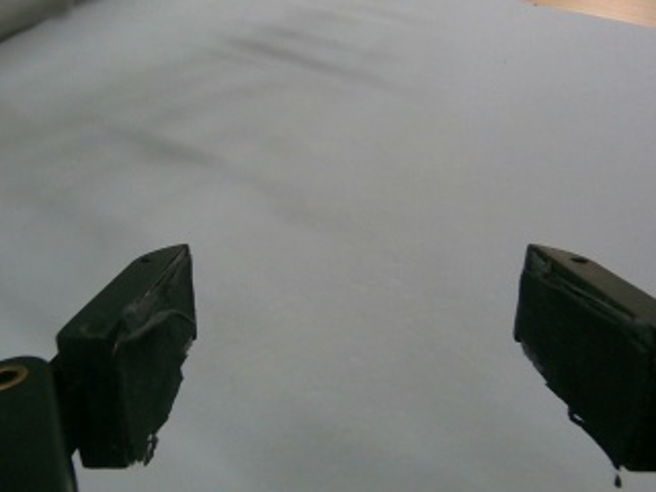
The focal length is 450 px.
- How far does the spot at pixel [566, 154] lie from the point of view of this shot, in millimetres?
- 251 millimeters
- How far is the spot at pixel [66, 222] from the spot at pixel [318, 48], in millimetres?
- 201 millimeters
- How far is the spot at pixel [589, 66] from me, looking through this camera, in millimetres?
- 297 millimeters
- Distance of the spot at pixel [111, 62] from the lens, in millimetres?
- 312 millimeters
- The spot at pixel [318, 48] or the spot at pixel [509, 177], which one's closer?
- the spot at pixel [509, 177]
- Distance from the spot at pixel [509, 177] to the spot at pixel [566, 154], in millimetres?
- 40 millimeters
